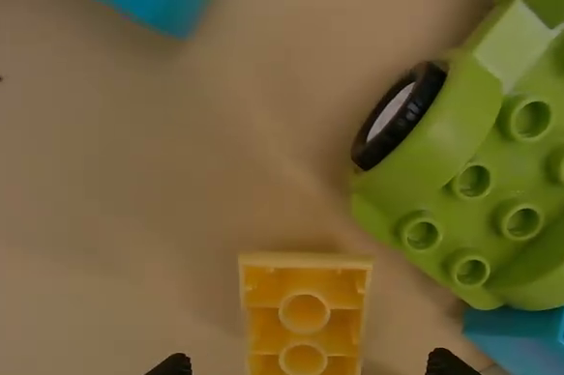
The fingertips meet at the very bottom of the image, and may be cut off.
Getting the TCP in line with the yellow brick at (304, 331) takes 0.2 cm to the left and 0.5 cm up.
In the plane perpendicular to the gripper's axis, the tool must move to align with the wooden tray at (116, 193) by 5.6 cm to the left and 3.6 cm up.
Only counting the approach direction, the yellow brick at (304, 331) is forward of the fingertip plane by 0.9 cm.
